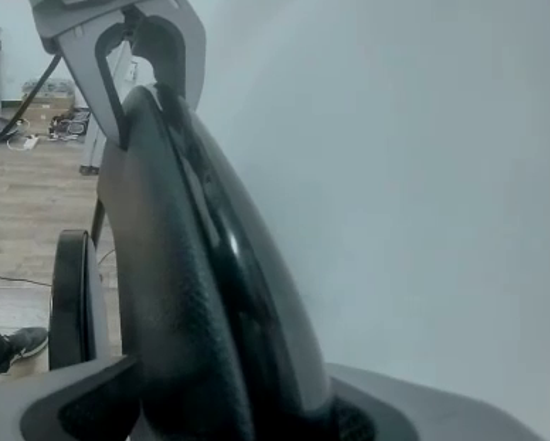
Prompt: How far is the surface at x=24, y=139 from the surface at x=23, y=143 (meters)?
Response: 0.083 meters

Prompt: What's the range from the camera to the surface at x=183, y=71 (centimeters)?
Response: 13.6 centimeters

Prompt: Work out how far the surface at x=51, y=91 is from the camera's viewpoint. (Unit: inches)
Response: 52.4 inches

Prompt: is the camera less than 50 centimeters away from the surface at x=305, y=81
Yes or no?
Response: yes

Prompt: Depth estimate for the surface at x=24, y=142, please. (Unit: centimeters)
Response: 102.0 centimeters

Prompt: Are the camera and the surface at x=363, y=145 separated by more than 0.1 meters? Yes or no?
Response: yes

